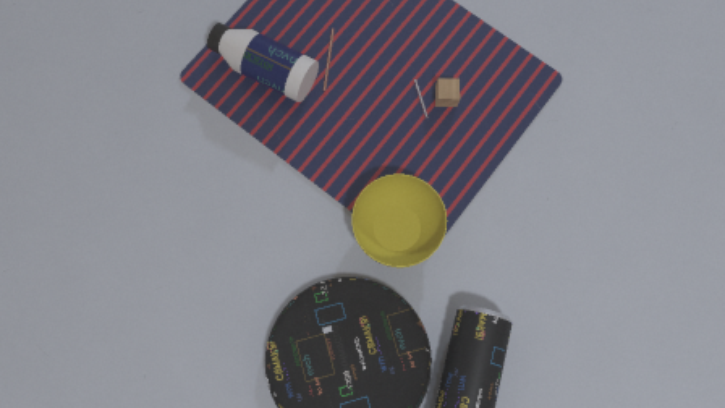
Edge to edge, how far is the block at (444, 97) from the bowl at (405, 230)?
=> 9.5 cm
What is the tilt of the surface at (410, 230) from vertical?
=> 89 degrees
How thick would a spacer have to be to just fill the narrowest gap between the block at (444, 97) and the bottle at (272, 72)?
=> 12.5 cm
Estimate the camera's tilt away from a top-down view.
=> 14 degrees
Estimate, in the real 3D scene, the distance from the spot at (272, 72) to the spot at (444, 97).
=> 17.8 cm
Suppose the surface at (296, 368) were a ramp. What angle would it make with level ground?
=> 0 degrees
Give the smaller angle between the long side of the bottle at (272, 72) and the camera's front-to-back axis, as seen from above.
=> 65 degrees
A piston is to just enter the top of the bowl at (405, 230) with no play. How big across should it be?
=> 8.9 cm
